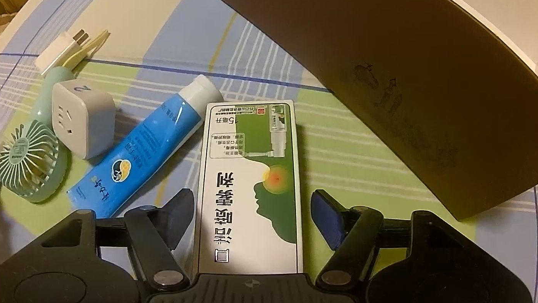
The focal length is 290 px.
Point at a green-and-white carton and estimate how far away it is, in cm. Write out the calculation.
Position in the image: (253, 176)
Edge pixels: (198, 187), (300, 187)
Size in pixels = 300 − 198 = 102 px
True size ≈ 4.8 cm
Depth = focal length × true size / size in pixels = 290 × 4.8 / 102 = 13.6 cm
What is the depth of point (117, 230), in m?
0.083
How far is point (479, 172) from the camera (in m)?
0.115
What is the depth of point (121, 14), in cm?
29.0
